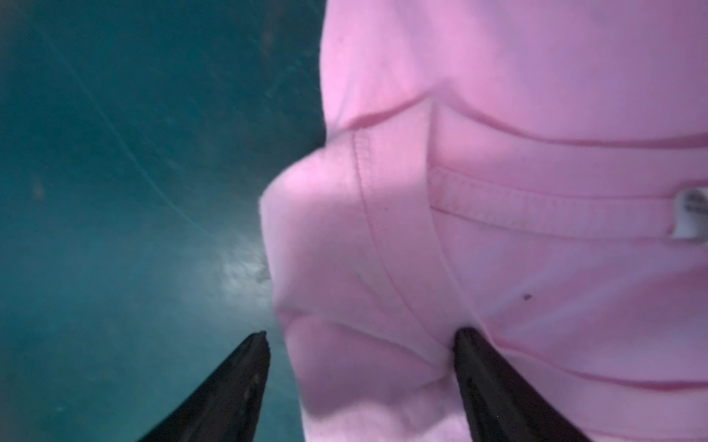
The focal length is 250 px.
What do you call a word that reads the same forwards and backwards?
A palindrome
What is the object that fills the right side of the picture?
A pink garment, likely a t-shirt
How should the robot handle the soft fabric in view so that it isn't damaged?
Pinch the fabric gently and lift it slowly so that it doesn't snag or stretch.
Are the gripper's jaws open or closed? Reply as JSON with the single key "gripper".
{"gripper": "open"}
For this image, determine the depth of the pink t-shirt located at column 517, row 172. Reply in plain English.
Close to 8.2 centimeters.
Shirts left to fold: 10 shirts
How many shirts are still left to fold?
There are 10 shirts left to fold.
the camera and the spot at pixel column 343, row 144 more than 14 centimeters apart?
No
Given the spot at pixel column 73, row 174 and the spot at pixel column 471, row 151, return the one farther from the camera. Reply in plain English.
The spot at pixel column 73, row 174, it's more distant.
